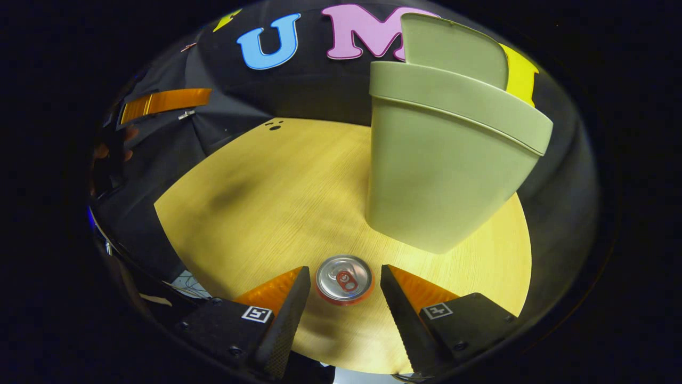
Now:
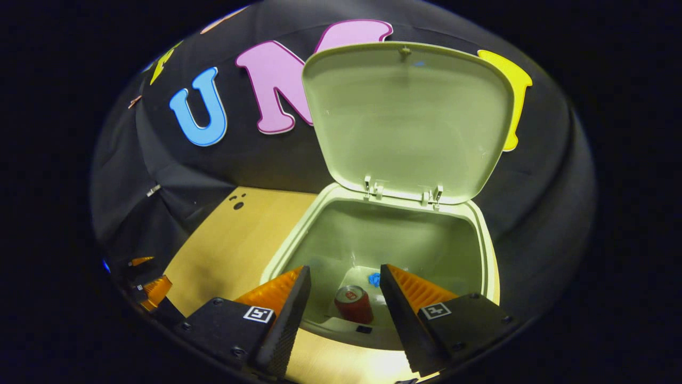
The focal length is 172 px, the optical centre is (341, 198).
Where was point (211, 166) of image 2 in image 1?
[256, 95]
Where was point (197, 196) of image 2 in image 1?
[230, 124]
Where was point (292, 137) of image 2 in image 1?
[356, 65]
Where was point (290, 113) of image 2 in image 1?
[360, 47]
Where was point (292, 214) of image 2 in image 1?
[333, 135]
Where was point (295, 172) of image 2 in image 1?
[346, 98]
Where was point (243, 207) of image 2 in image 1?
[280, 130]
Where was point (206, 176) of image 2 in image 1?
[246, 105]
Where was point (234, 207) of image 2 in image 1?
[270, 131]
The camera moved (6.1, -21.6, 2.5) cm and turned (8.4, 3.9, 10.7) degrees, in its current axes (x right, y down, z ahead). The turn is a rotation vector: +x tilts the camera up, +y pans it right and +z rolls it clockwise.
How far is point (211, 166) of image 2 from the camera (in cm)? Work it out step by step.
Same point in image 1: (256, 95)
Lens distortion: too large to triangulate
Depth ≈ 58.4 cm
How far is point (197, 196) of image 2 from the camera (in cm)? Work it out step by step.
Same point in image 1: (230, 124)
Lens distortion: too large to triangulate
Depth ≈ 70.8 cm
